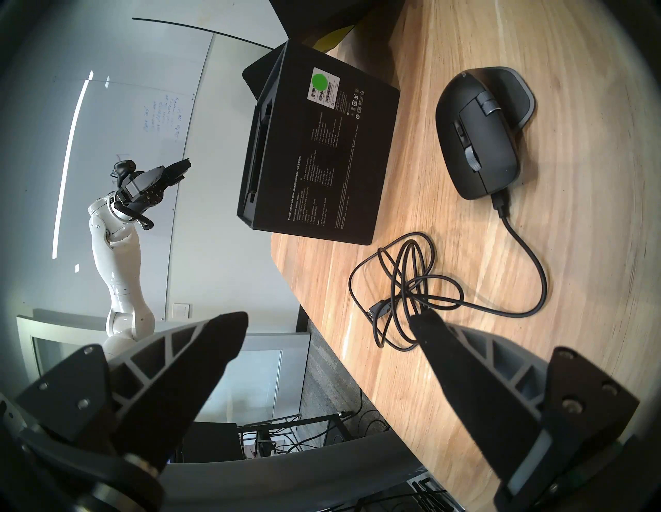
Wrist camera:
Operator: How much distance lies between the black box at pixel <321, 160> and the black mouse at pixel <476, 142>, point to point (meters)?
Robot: About 0.162 m
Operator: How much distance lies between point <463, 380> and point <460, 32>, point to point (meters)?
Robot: About 0.325 m
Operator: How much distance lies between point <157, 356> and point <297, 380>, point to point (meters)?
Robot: About 2.609 m
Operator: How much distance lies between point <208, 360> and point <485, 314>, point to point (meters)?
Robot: About 0.194 m
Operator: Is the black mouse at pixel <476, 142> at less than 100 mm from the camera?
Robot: No
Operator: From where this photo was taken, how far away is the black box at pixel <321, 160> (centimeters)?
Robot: About 28.0 cm
